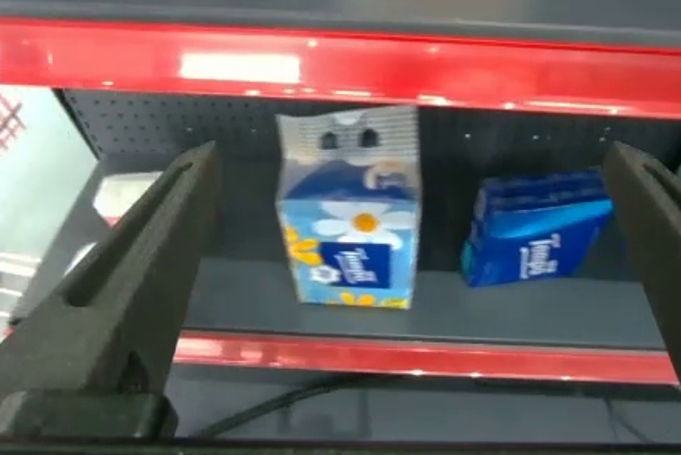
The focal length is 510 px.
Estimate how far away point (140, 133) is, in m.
0.821
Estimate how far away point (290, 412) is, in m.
0.975
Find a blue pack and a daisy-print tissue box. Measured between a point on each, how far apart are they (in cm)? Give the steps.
Blue pack: at (535, 233), depth ≈ 59.5 cm
Daisy-print tissue box: at (352, 216), depth ≈ 51.6 cm
Difference across the image ≈ 21.2 cm
Depth difference = 59.5 - 51.6 = 7.9 cm
Straight-line distance = √(difference across the image² + depth difference²) = √(21.2² + 7.9²) = 22.6 cm
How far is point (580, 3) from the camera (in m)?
0.316
